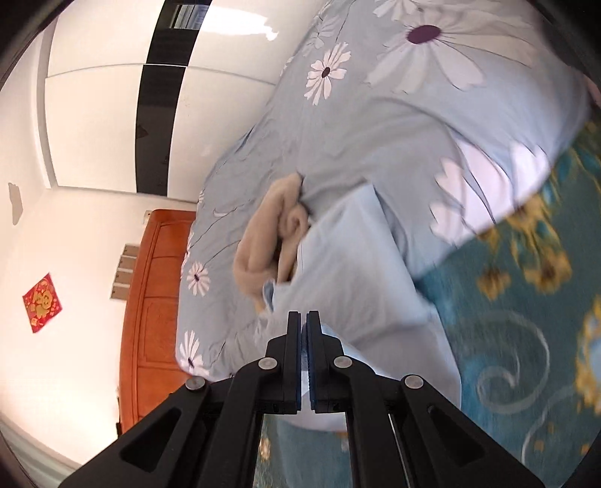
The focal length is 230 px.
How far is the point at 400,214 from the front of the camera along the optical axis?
20.0 cm

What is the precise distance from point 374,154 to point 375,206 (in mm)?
58

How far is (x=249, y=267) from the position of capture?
1.520 ft

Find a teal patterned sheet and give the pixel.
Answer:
[526, 319]

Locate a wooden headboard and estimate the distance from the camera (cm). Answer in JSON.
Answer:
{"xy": [158, 300], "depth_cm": 104.0}

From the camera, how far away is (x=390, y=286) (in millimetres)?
205

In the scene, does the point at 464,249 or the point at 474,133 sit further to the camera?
the point at 464,249

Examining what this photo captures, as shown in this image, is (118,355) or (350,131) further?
(118,355)

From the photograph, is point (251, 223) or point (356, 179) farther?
point (251, 223)

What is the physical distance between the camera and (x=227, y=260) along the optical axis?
89.9cm

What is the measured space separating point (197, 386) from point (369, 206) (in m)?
0.216

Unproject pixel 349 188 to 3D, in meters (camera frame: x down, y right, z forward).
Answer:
(-0.083, 0.058, 0.260)

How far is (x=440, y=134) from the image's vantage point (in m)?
0.146

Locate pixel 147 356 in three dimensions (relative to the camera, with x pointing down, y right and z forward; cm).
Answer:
(47.3, -73.9, 86.7)

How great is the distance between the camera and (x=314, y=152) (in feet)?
1.318

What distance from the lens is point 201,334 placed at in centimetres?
79.1

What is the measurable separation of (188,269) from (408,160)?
991 mm

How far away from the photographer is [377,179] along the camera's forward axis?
8.62 inches

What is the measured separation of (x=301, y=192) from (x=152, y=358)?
1.040 metres
